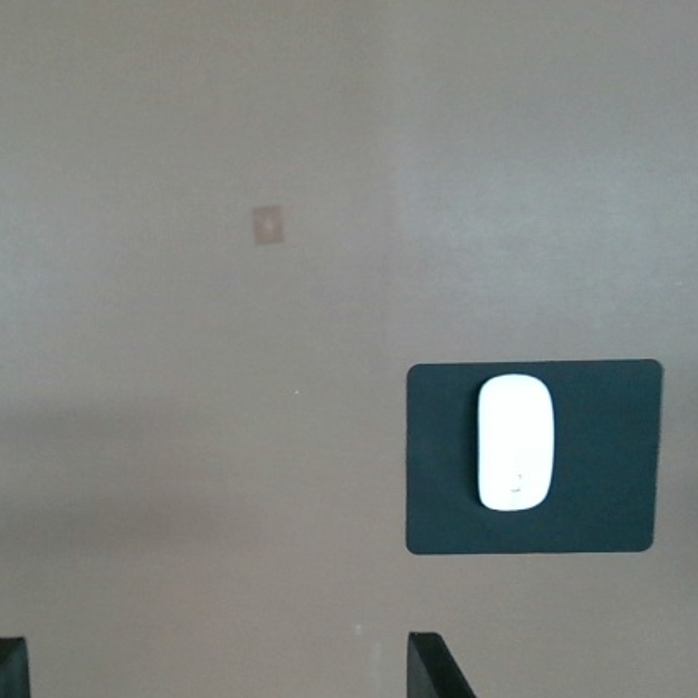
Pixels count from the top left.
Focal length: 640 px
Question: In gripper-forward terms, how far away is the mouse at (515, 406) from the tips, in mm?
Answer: The mouse at (515, 406): 352 mm.

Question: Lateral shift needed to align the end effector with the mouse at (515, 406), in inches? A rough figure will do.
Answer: It's 8 in right.

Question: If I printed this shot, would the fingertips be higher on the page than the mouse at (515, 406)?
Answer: No.

